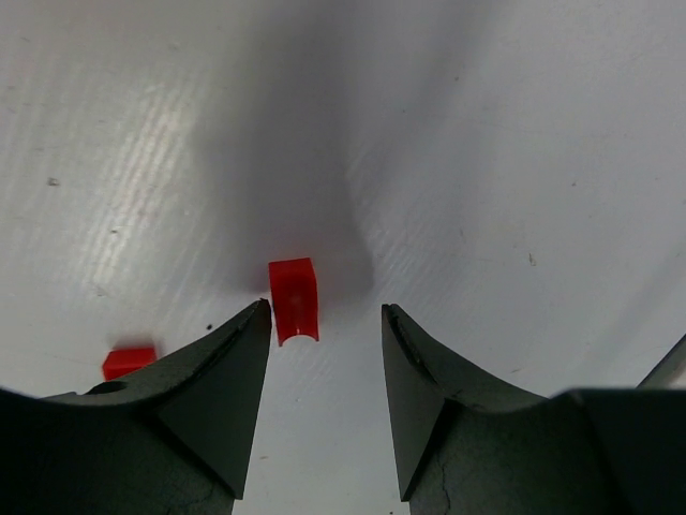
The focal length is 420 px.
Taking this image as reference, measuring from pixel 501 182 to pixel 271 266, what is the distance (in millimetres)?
93

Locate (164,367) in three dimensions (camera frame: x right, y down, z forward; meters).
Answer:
(-0.037, 0.022, 0.086)

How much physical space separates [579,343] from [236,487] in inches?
6.81

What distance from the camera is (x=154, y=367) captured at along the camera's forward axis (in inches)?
3.42

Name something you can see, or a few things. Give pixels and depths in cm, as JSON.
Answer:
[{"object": "red lego", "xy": [293, 300], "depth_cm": 15.5}, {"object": "white table", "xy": [504, 150], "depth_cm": 15.5}]

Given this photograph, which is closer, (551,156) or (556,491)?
(556,491)

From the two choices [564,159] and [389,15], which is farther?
[564,159]

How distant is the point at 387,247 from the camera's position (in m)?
0.162

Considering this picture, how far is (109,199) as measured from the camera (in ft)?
0.449

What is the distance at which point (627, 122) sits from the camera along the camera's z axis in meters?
0.160

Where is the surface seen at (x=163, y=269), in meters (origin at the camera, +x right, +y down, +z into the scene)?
(-0.064, 0.003, 0.150)

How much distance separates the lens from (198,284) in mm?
154

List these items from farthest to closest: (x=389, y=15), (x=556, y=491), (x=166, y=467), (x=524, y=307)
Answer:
(x=524, y=307) → (x=389, y=15) → (x=166, y=467) → (x=556, y=491)

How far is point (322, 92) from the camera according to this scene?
13.6 cm

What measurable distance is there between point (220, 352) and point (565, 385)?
188 millimetres

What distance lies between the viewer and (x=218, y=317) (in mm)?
161

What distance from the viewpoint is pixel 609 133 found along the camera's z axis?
6.30 inches

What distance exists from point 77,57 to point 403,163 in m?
0.106
